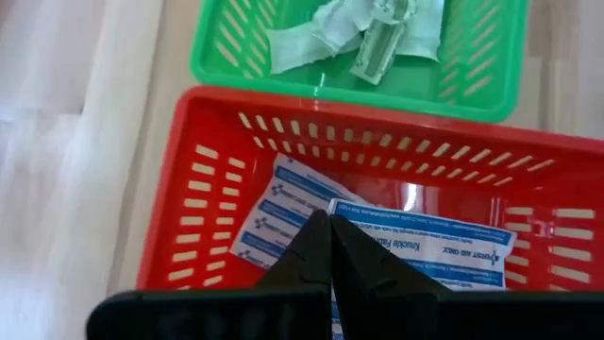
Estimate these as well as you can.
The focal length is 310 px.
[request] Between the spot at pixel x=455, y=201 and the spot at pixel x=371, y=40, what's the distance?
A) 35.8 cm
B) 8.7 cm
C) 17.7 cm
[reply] B
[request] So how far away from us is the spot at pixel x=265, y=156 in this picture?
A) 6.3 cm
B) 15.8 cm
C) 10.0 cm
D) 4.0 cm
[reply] B
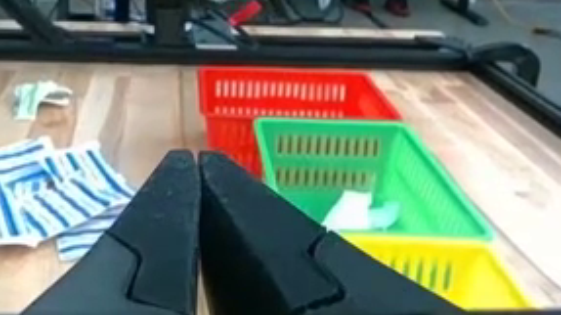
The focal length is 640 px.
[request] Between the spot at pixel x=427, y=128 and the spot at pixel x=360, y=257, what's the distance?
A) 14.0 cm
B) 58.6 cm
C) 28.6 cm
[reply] B
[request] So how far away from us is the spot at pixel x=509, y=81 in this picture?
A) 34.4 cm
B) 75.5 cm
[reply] B
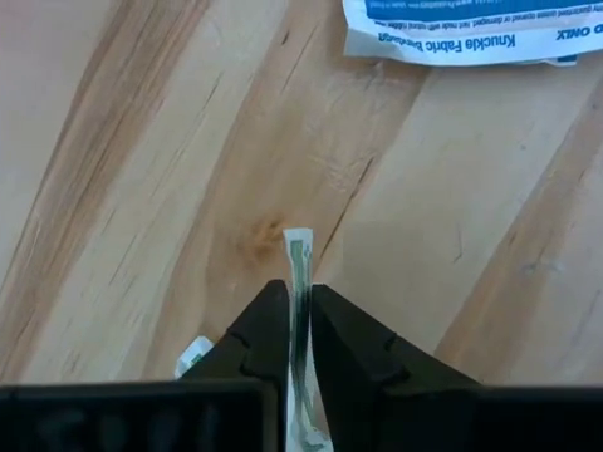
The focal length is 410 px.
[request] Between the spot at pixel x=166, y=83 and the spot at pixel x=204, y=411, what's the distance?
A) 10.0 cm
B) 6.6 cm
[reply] A
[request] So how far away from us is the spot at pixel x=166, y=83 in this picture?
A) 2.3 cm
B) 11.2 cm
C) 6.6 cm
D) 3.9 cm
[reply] B
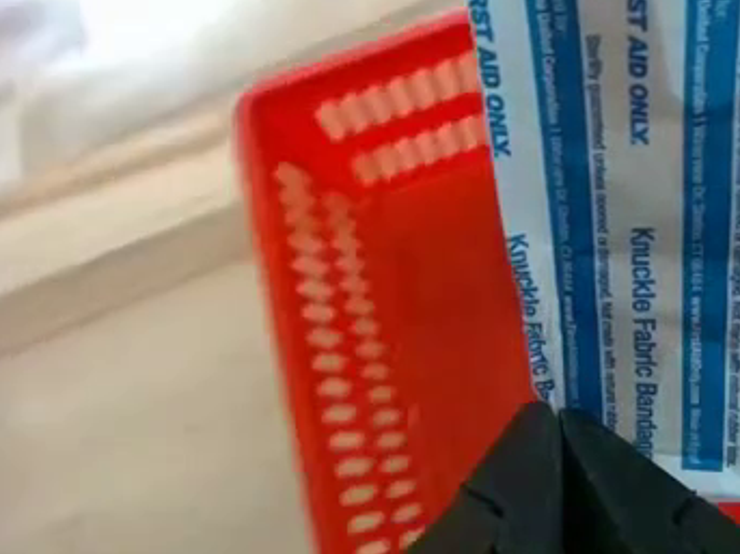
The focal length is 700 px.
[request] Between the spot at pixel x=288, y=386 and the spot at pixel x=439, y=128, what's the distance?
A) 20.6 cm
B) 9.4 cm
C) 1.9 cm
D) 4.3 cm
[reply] B
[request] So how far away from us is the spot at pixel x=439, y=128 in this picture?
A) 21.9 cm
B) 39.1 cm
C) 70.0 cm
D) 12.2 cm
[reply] A
